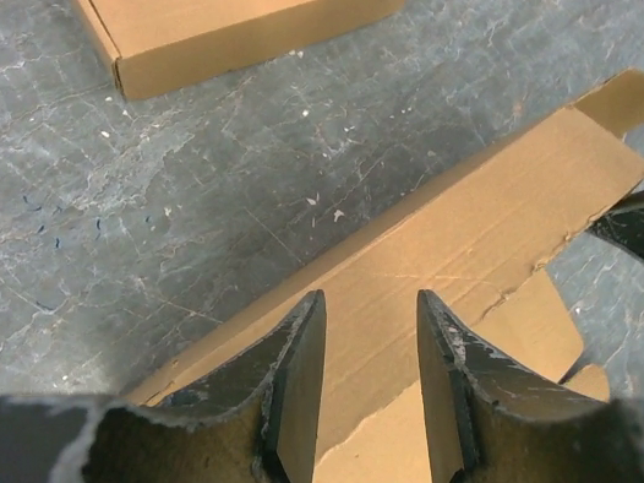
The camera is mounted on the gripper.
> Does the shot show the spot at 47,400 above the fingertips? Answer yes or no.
No
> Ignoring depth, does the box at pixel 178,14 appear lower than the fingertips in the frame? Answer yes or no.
No
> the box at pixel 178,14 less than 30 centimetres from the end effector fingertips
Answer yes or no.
Yes
